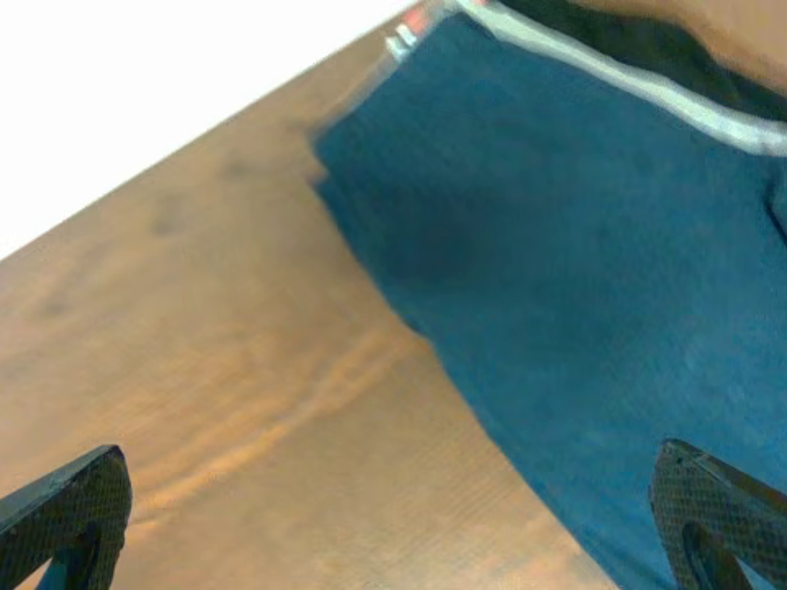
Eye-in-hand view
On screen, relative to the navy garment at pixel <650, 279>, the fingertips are lower.
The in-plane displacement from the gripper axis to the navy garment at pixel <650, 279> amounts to 7.9 inches right and 3.4 inches down.
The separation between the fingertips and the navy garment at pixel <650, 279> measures 14.6 inches.
